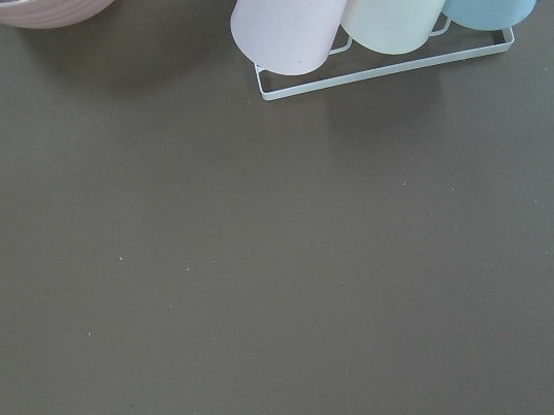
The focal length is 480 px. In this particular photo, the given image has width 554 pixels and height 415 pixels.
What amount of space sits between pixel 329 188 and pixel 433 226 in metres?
0.093

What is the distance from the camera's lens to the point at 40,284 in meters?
0.418

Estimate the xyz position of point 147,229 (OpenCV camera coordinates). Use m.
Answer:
(-0.111, 0.019, 0.418)

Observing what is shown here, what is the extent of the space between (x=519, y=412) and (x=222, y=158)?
12.45 inches

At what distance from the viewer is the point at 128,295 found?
410 mm

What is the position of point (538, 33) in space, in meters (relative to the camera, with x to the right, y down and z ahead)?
(0.237, -0.158, 0.420)

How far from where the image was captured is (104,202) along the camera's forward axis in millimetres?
426

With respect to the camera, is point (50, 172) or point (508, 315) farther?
point (50, 172)

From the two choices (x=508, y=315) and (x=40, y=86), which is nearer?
(x=508, y=315)

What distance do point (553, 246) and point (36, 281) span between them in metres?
0.434

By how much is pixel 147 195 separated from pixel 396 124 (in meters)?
0.227

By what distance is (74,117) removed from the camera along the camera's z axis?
17.41 inches

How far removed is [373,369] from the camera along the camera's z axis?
0.383 meters

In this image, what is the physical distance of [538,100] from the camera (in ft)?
1.344

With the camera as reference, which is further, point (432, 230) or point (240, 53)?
point (240, 53)

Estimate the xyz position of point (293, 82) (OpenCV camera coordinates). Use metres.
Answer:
(0.015, -0.113, 0.431)

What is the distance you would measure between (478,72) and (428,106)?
0.056 m

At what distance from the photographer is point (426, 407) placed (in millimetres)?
375

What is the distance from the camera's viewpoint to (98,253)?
418 millimetres

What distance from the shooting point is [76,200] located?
1.404ft

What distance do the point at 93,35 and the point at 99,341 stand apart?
27.8 centimetres
